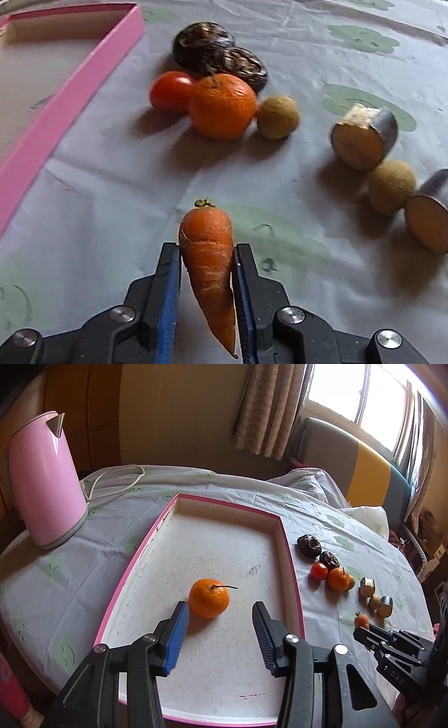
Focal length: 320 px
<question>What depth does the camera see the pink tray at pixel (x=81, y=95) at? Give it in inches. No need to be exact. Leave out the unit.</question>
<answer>8</answer>
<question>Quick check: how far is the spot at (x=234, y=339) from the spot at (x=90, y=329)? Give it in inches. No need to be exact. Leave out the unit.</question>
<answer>2</answer>
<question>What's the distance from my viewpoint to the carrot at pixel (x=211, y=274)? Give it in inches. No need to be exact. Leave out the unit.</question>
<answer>4</answer>
